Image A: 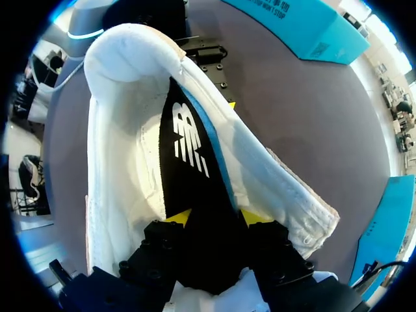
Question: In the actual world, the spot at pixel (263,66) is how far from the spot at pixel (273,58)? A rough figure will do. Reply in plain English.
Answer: That's roughly 35 mm.

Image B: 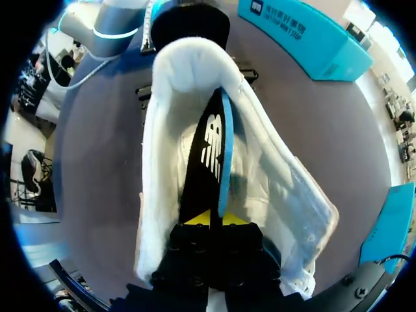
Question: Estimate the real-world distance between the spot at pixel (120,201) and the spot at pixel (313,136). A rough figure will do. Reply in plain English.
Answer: approx 296 mm

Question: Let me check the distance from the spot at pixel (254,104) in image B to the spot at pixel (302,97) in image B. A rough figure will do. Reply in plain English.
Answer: Around 183 mm.

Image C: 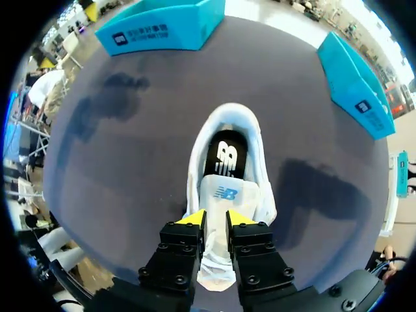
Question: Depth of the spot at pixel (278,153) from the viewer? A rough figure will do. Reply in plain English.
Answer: The spot at pixel (278,153) sits about 244 mm away.

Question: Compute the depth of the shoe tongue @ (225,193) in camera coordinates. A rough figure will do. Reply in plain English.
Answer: About 128 mm.

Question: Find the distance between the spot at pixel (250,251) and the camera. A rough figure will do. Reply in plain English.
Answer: Depth: 66 mm.

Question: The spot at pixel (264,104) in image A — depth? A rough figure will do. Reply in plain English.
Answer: 152 mm or so.

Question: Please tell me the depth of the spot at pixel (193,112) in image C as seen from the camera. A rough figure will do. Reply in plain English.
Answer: 248 mm, roughly.

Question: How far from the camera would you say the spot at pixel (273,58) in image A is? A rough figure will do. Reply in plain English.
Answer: About 165 mm from the camera.

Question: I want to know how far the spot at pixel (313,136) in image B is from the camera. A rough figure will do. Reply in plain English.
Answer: Estimated at 173 mm.

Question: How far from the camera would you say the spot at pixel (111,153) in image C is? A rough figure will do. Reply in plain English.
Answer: The camera is 230 mm from the spot at pixel (111,153) in image C.

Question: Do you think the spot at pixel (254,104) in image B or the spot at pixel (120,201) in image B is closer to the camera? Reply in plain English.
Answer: Should be the spot at pixel (254,104) in image B.

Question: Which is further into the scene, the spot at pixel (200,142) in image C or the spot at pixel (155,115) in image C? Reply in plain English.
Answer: I think the spot at pixel (155,115) in image C.

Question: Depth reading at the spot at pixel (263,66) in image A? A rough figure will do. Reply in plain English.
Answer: It's roughly 161 mm from the lens.

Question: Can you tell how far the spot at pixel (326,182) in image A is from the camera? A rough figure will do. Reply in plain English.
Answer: I'd estimate 145 mm.

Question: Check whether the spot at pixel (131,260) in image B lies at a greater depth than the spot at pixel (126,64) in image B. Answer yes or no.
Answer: No

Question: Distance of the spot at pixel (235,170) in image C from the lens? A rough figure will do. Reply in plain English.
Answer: Close to 176 mm.

